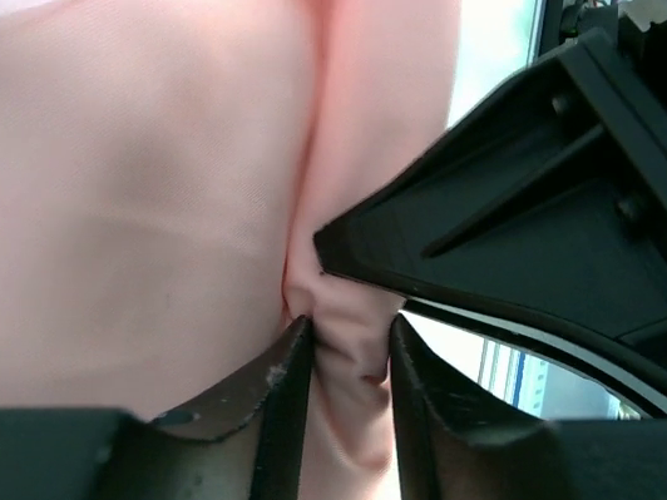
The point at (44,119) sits 9.4 cm from the camera.
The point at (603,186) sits 10.4 cm from the camera.
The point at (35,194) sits 9.4 cm from the camera.
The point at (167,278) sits 11.7 cm from the camera.
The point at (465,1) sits 21.8 cm from the camera.
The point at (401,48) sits 13.9 cm from the camera.
